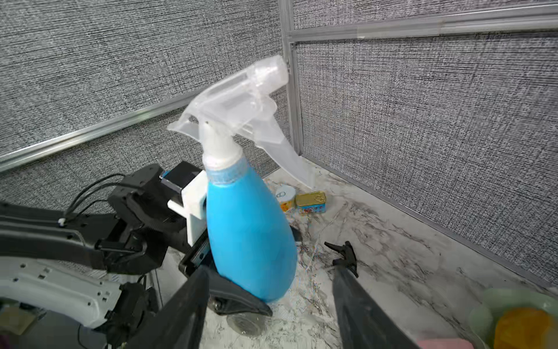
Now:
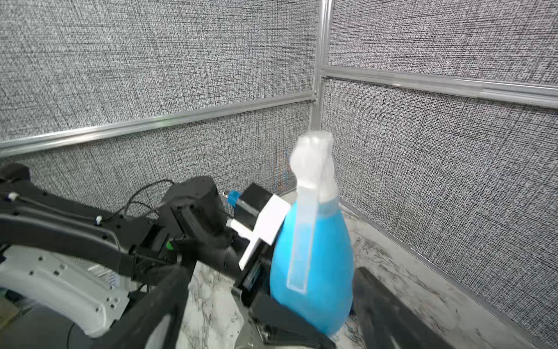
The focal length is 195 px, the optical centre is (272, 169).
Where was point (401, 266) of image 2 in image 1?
[388, 221]
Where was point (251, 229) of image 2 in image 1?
[183, 206]
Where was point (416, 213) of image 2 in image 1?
[399, 167]
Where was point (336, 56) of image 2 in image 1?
[301, 18]
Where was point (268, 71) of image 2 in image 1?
[231, 48]
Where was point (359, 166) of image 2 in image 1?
[340, 130]
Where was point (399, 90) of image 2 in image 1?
[366, 43]
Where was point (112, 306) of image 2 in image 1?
[104, 299]
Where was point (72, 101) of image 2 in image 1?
[32, 114]
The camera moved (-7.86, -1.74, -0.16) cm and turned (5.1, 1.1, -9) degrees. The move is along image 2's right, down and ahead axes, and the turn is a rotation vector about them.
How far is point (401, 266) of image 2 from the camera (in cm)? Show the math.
Match in image 1: (388, 221)
Lens distortion: small, but non-square pixels can throw off triangulation
Depth by eye ≈ 59.8 cm
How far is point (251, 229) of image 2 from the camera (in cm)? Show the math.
Match in image 1: (183, 206)
Lens distortion: small
Without the rotation = (183, 206) rotated by (-5.1, -1.1, 9) degrees = (171, 209)
Shift in x = 171 - 251 = -80 px
Pixels from centre = 171 - 272 = -101 px
Depth = (focal length · move right - pixels from centre · move ahead) / shift = (195 · (-7.86) - (-101) · (-0.16)) / (-80) = (-1532.7 - 16.16) / (-80) = -1548.86 / (-80) = 19.4 cm
